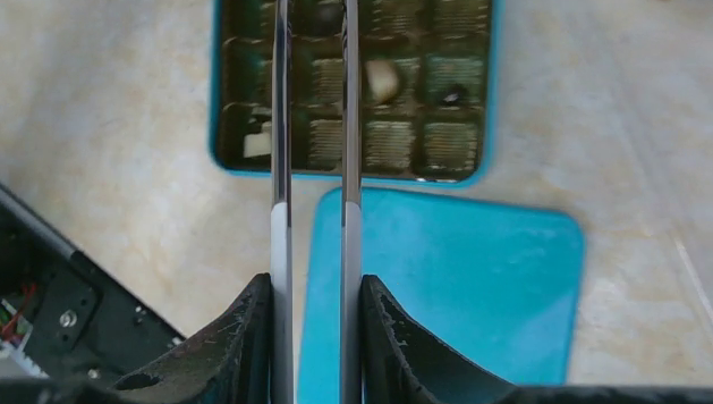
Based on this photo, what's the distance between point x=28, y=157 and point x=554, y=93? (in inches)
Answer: Around 17.6 inches.
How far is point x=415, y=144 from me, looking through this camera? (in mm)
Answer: Close to 338 millimetres.
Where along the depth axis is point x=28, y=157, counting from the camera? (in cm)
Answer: That's 43.6 centimetres.
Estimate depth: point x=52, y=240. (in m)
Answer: Maybe 0.430 metres.
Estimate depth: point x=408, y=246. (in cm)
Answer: It's 34.6 centimetres away.
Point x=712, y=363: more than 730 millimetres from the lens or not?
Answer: no
